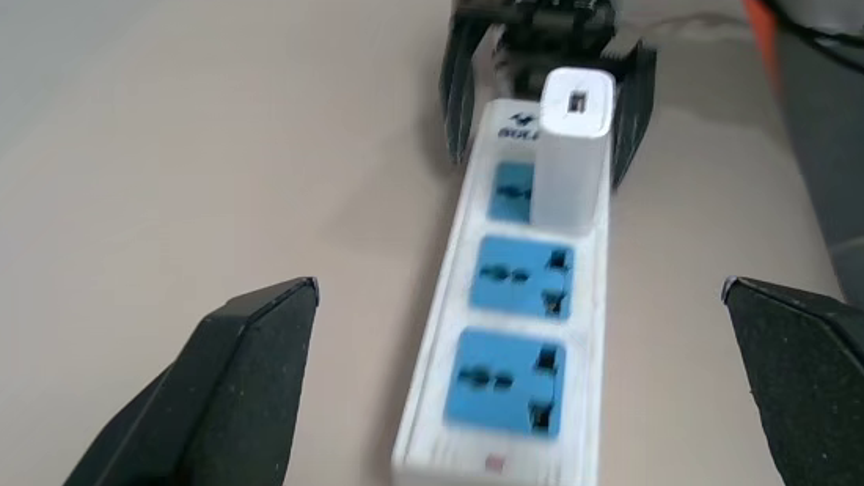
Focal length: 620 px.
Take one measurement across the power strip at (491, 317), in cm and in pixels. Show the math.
True size ≈ 5.6 cm
Edge pixels: (429, 315), (603, 323)
Apparent size = √((603 − 429)² + (323 − 315)²) = 174 px
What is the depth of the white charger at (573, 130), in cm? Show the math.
True size ≈ 5.5 cm
Edge pixels: (562, 228), (581, 69)
Apparent size = √((581 − 562)² + (228 − 69)²) = 160 px
Distance = focal length × true size ÷ apparent size = 620 × 5.5 ÷ 160 = 21.3 cm
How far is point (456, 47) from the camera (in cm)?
28.8
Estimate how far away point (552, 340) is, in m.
0.19
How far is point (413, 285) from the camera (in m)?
0.24
